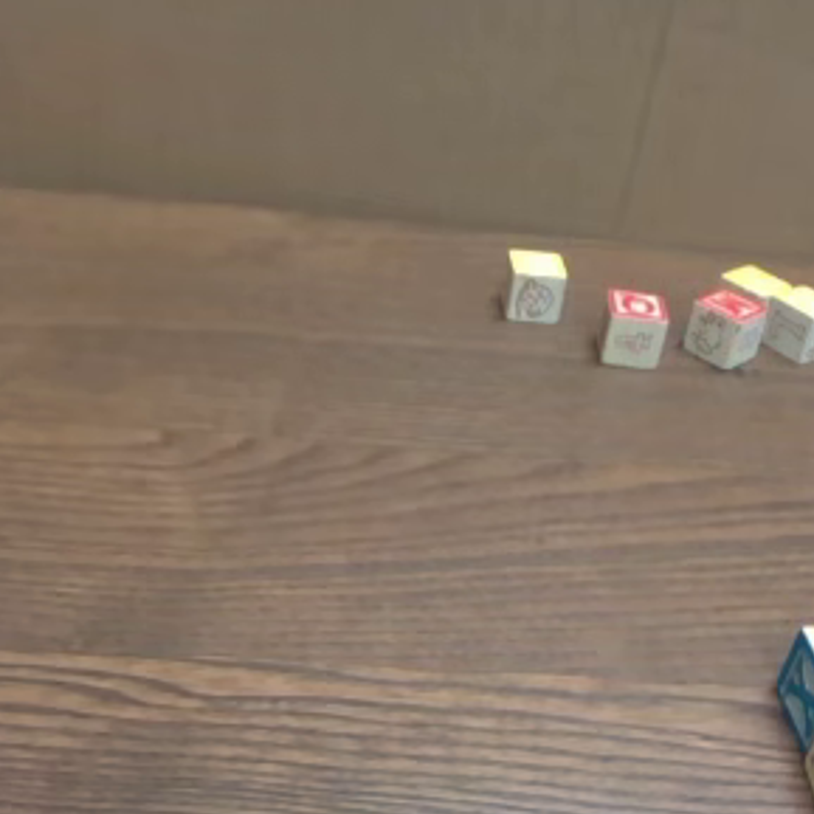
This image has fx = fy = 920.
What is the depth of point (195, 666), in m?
0.293
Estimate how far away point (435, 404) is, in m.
0.439
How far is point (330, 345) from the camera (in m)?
0.476
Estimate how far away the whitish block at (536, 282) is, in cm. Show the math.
Actual span ≈ 3.8 cm
Opposite edges: (532, 319), (540, 252)
Span in pixels = √((540 − 532)² + (319 − 252)²) = 67 px
Distance from the camera = focal length × actual span / span in pixels = 920 × 3.8 / 67 = 52.2 cm
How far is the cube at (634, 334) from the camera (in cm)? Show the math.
Actual span ≈ 4.0 cm
Opposite edges: (629, 368), (641, 293)
Span in pixels = √((641 − 629)² + (368 − 293)²) = 76 px
Distance from the camera = focal length × actual span / span in pixels = 920 × 4.0 / 76 = 48.4 cm
